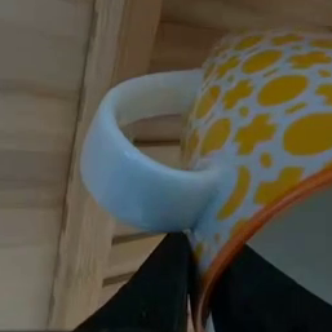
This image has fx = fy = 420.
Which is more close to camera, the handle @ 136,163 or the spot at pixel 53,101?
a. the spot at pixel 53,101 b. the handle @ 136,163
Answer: b.
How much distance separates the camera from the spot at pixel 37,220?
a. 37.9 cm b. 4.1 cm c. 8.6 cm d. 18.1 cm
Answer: d.
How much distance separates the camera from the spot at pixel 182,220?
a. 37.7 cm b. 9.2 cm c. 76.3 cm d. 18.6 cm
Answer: b.
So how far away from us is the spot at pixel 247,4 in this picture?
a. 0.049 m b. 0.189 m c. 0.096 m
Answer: b.
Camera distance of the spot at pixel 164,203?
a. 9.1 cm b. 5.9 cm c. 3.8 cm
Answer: a.
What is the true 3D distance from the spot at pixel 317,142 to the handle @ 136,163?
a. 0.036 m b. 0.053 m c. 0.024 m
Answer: a.
